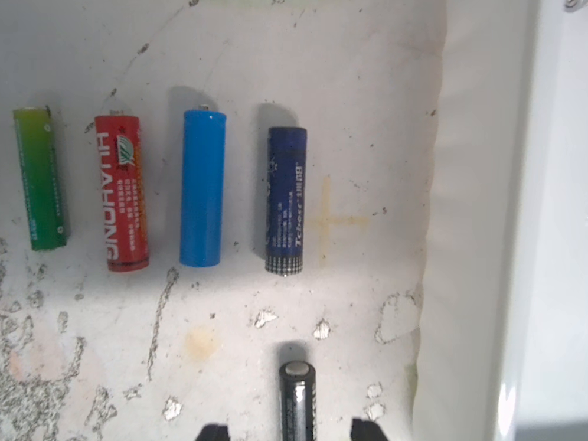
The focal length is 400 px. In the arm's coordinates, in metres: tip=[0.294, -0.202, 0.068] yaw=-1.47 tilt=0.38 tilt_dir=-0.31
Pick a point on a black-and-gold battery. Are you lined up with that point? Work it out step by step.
Black-and-gold battery: pixel (298, 395)
Going straight down, the gripper lands at: (267, 322)
Gap right in the picture ≈ 0.010 m
Gap up in the picture ≈ -0.021 m
Picture right, in the arm's axes = (cos(yaw), sin(yaw)) = (cos(-1.47), sin(-1.47)) = (0.101, -0.995)
Picture up, in the arm's axes = (-sin(yaw), cos(yaw)) = (0.995, 0.101)
Move = gap right * picture right + gap up * picture up = 0.010 * (0.101, -0.995) + (-0.021) * (0.995, 0.101) = (-0.020, -0.012) m
New position = tip + move = (0.294, -0.202) + (-0.020, -0.012) = (0.274, -0.214) m
Length of the move = sqrt((-0.020)^2 + (-0.012)^2) = 0.023 m
Lined up (within 0.02 m)? 0.023 >= 0.02, so no
